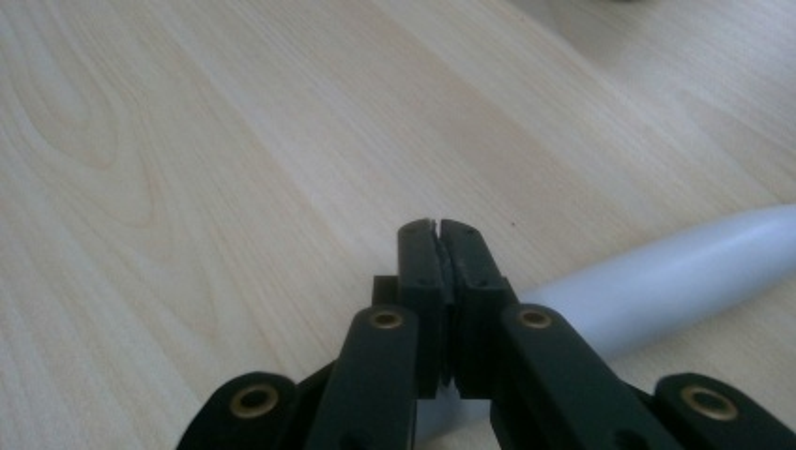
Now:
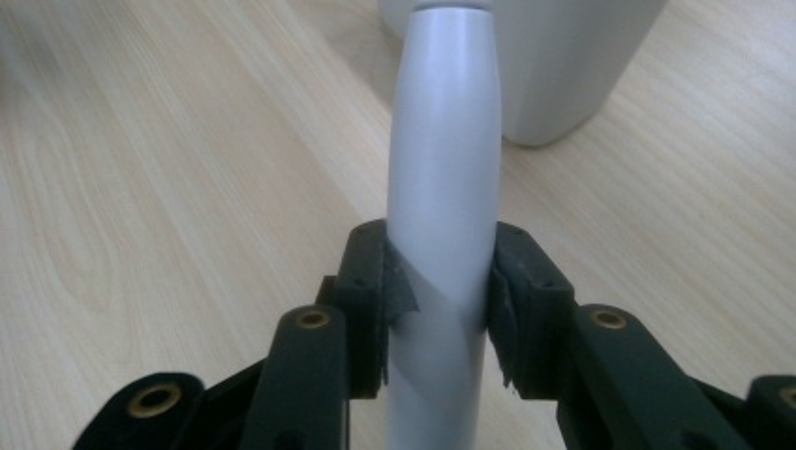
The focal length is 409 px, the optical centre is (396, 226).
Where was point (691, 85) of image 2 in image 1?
out of view
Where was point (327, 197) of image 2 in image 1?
[399, 45]
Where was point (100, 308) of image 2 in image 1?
[99, 168]
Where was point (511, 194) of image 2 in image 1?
[613, 43]
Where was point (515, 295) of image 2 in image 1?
on the gripper
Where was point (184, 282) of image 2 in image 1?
[221, 135]
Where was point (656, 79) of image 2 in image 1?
out of view
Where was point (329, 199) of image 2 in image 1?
[401, 47]
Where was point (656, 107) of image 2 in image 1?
out of view
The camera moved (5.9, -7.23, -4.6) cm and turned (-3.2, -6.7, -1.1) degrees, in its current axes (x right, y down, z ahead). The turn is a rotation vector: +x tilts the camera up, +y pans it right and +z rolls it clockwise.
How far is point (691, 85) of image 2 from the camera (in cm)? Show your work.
Match in image 1: out of view, so can't triangulate
Estimated depth ≈ 22.5 cm
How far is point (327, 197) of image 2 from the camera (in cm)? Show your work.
Match in image 1: (399, 45)
Lens distortion: small
With the camera's turn undone = (399, 45) rotated by (3.2, 6.7, 1.1) degrees = (452, 16)
Parallax in y = 16 - 197 = -181 px
Pixels from centre = 16 - 226 = -210 px
Depth = (focal length × move down - pixels from centre × move ahead) / parallax = (409 × (-7.23) - (-210) × (-4.6)) / (-181) = (-2957.07 - 966) / (-181) = -3923.07 / (-181) = 21.7 cm
